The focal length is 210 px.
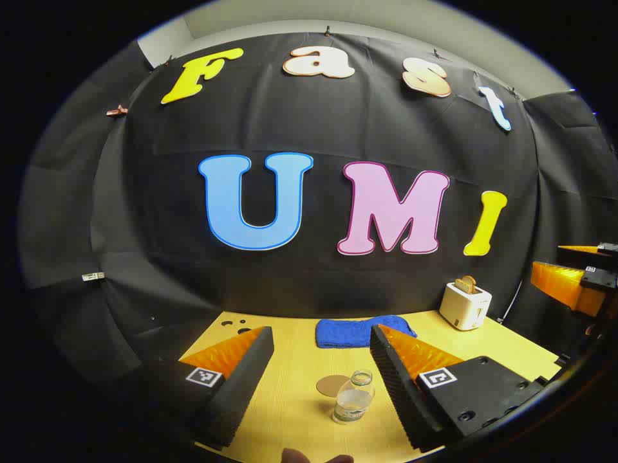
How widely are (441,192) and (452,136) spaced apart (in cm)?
25.1

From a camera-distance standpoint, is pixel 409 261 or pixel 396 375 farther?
pixel 409 261

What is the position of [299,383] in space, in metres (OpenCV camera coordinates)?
(-0.034, 0.438, 0.388)

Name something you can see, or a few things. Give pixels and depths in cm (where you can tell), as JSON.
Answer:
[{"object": "wooden table", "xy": [291, 399]}, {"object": "round brown coaster", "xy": [332, 386], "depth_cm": 37.5}, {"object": "folded blue towel", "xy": [362, 332], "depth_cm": 59.1}, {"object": "white toaster", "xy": [465, 305], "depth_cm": 52.3}, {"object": "clear water bottle", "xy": [354, 399]}]

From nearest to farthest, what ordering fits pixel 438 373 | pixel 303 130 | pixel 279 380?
pixel 438 373, pixel 279 380, pixel 303 130

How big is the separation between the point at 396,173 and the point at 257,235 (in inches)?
18.07

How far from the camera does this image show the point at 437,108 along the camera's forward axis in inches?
19.25

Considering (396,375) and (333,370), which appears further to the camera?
(333,370)

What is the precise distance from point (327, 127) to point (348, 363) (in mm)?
768

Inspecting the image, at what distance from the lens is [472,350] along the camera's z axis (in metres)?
0.403

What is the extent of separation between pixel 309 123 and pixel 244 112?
0.205 meters

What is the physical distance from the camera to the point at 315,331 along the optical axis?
24.76 inches

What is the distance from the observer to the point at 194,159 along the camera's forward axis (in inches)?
20.98

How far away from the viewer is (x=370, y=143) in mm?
529

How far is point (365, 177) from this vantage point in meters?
0.546

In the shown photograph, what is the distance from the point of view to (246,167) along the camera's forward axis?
0.539 meters

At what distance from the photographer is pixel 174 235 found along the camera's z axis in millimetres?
586

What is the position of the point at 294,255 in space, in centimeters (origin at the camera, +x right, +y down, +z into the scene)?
(-4.3, 8.1, 60.6)
